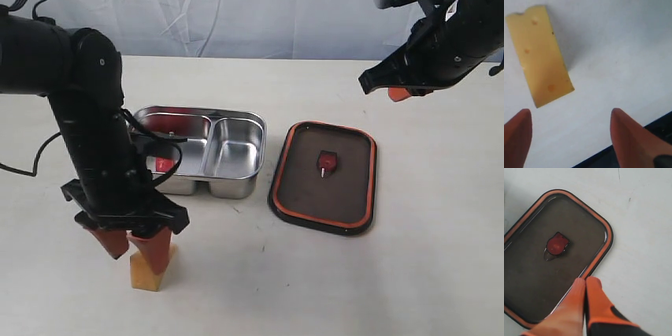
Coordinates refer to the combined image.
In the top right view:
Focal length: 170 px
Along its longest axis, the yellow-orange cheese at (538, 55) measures 2.7 inches.
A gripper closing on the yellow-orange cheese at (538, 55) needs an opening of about 1.2 inches.
